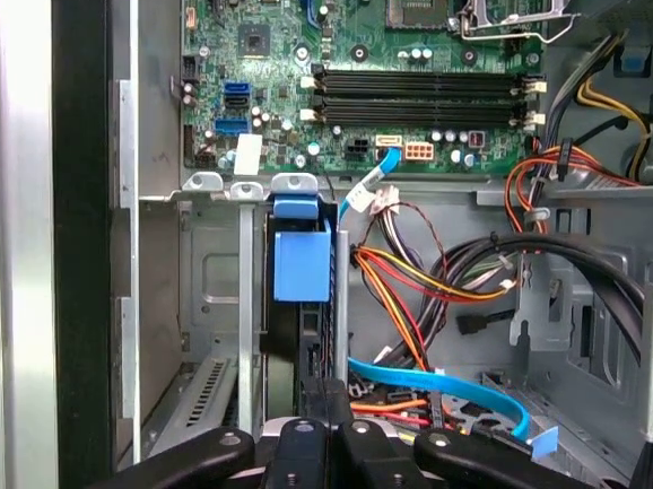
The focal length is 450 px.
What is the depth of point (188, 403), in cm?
24.6
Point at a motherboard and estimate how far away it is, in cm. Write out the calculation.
Pixel: (328, 51)
Edges: (182, 59), (541, 62)
Size in the image = √((541 - 182)² + (62 - 59)²) = 359 px
Real size ≈ 24.6 cm
Distance = focal length × real size / size in the image = 450 × 24.6 / 359 = 30.8 cm
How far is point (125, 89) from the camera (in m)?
0.157
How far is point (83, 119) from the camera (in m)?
0.151
